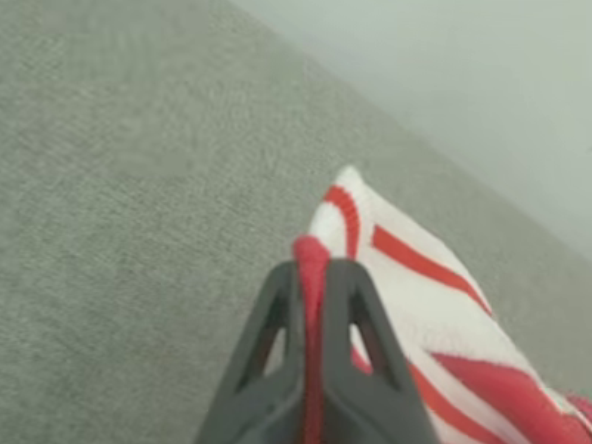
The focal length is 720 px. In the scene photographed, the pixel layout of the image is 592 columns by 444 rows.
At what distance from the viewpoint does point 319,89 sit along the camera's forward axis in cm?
33.4

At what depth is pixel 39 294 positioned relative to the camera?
0.563 ft

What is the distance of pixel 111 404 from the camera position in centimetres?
16.6

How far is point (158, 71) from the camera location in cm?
25.7

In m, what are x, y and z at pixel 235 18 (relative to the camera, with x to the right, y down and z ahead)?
(-0.027, -0.091, 0.326)

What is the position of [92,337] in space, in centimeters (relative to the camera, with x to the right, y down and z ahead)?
(-4.9, 2.8, 17.3)

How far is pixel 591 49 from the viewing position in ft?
1.470

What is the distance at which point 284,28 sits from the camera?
46.9 centimetres

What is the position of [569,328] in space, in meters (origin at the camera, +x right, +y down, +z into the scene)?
(0.132, 0.051, 0.344)

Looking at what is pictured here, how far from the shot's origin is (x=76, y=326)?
0.567 feet

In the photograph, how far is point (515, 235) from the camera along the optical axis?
1.202 feet

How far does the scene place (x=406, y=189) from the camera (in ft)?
1.044
